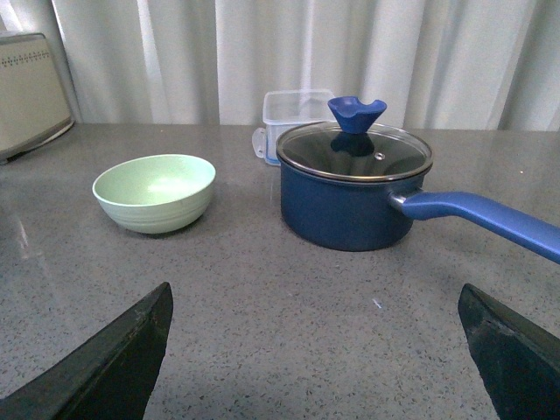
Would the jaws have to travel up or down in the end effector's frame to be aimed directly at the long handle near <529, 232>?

down

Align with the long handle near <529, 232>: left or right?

right

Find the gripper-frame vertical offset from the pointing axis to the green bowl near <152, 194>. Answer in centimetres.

down by 13.1 centimeters

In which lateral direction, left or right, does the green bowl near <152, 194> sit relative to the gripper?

left

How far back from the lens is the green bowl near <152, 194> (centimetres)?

44.5 centimeters

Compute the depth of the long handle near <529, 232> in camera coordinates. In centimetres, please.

23.3 centimeters

